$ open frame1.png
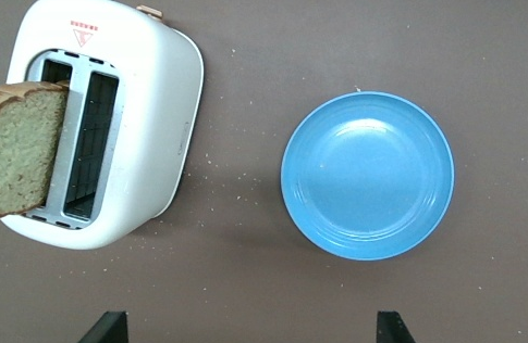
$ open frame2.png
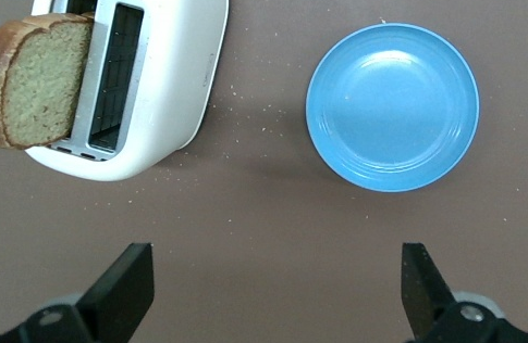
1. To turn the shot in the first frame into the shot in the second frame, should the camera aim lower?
yes
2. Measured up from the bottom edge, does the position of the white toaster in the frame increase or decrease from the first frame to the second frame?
increase
